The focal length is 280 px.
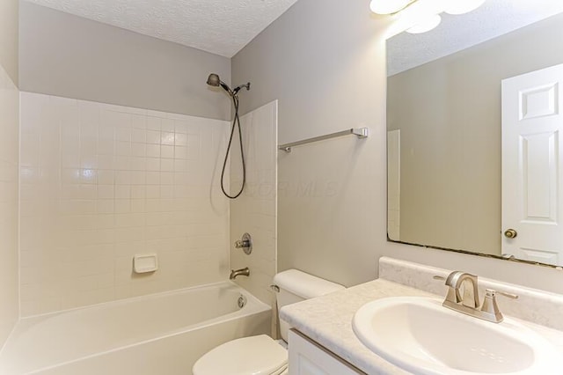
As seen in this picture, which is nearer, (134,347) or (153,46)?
(134,347)

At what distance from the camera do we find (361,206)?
1318mm

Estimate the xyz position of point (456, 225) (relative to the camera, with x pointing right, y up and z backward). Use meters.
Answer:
(0.62, -0.14, -1.00)

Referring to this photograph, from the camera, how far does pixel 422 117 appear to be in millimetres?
1116

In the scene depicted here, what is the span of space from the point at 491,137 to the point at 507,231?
30 cm

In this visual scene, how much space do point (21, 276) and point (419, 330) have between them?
219 cm

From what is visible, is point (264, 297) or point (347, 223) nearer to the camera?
point (347, 223)

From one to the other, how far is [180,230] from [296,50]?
1.57m

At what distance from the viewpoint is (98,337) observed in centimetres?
184

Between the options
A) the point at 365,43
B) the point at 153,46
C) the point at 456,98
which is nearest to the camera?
the point at 456,98

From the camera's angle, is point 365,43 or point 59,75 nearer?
point 365,43

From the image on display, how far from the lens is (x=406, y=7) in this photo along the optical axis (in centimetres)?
114

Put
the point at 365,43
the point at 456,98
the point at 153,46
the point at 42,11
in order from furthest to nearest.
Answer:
the point at 153,46, the point at 42,11, the point at 365,43, the point at 456,98

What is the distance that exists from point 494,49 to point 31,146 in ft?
7.87

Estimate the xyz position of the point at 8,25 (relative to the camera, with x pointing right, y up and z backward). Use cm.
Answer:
(-145, 86, -150)

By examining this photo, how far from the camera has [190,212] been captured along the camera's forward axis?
2.31 metres

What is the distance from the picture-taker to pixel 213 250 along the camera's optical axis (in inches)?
95.0

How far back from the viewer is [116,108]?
6.64 feet

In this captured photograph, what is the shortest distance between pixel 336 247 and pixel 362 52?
942 mm

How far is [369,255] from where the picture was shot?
129cm

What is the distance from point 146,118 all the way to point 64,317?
1421 millimetres

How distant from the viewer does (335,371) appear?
738 mm

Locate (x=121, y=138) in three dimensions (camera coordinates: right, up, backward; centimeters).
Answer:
(-115, 35, -204)
